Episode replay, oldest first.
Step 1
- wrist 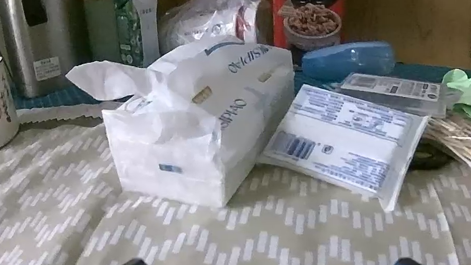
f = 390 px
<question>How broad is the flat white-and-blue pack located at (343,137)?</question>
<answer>Roughly 9.2 centimetres.</answer>
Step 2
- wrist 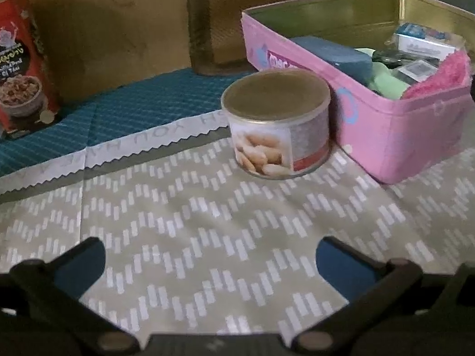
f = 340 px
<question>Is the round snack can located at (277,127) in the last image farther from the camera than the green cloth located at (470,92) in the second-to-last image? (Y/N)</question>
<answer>N.</answer>
